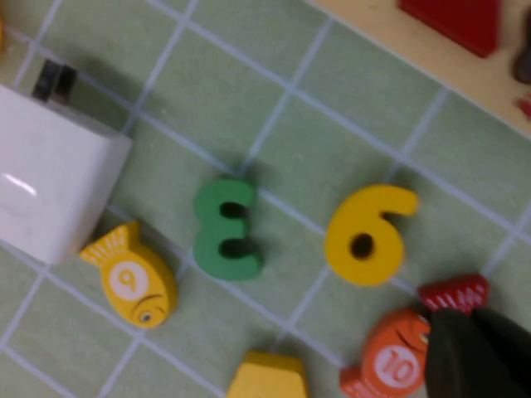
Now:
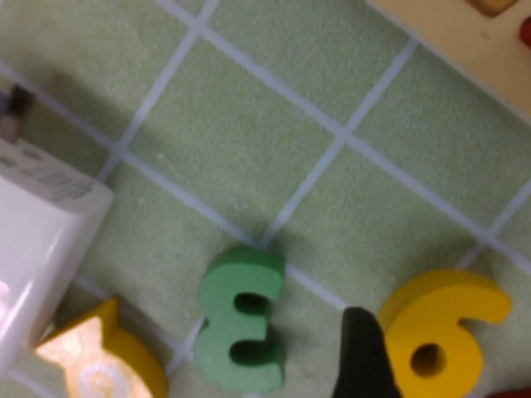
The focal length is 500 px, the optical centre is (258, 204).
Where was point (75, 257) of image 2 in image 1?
[106, 184]
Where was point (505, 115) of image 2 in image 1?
[403, 65]
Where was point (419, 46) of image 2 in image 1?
[334, 22]
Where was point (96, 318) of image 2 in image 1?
[122, 227]
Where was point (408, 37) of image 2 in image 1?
[326, 16]
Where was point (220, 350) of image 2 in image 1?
[211, 248]
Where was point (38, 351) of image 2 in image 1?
[81, 254]
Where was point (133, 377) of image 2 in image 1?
[151, 272]
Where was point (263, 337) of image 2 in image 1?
[242, 236]
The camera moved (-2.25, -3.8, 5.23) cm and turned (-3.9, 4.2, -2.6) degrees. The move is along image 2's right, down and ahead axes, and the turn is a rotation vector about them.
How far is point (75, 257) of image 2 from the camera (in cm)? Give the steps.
Match in image 1: (106, 184)
Lens distortion: small
With the camera's turn undone = (106, 184) rotated by (3.9, -4.2, 2.6) degrees = (66, 141)
Disparity in y = 141 - 257 = -116 px
Pixels from centre = 141 - 204 = -63 px
Depth = (focal length × move down - pixels from centre × move ahead) / disparity = (500 × (-3.8) - (-63) × 5.23) / (-116) = (-1900 - (-329.49)) / (-116) = -1570.51 / (-116) = 13.5 cm
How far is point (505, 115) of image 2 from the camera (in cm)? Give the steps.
Match in image 1: (403, 65)
Lens distortion: small
With the camera's turn undone = (403, 65) rotated by (3.9, -4.2, 2.6) degrees = (373, 37)
Disparity in x = 373 - 505 = -132 px
Pixels from centre = 373 - 258 = 115 px
Depth = (focal length × move right - pixels from centre × move ahead) / disparity = (500 × (-2.25) - 115 × 5.23) / (-132) = (-1125 - 601.45) / (-132) = -1726.45 / (-132) = 13.1 cm
